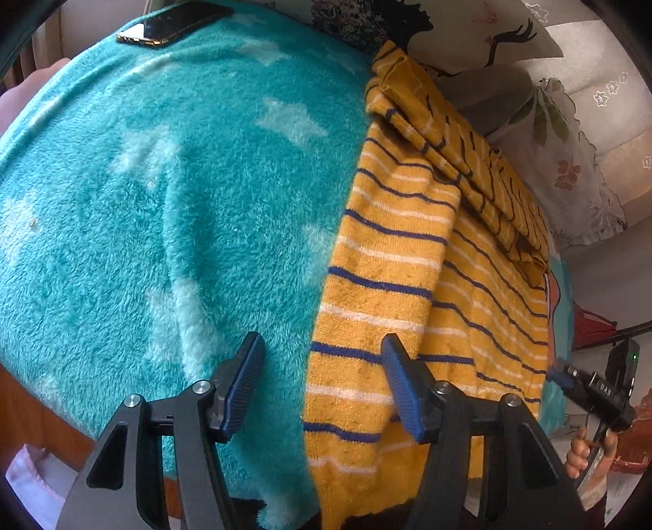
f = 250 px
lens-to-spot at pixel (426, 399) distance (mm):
70
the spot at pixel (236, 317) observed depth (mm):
118
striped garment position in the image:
(390, 285)
